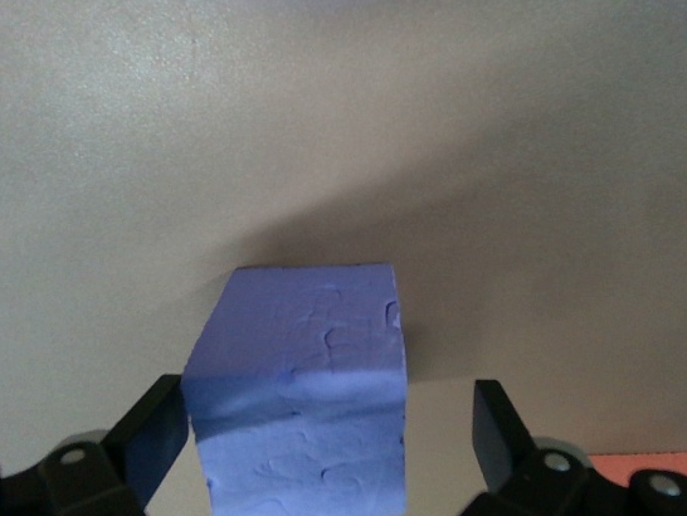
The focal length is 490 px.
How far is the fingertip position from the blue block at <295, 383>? 44 millimetres
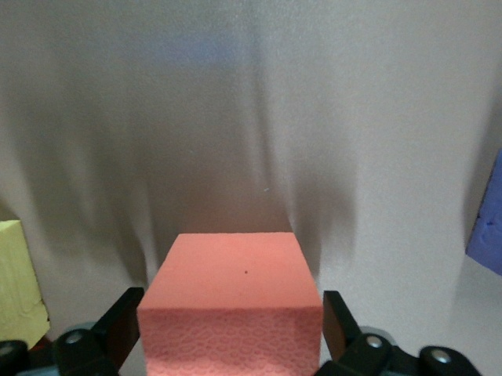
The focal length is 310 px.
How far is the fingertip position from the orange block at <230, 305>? 71 millimetres
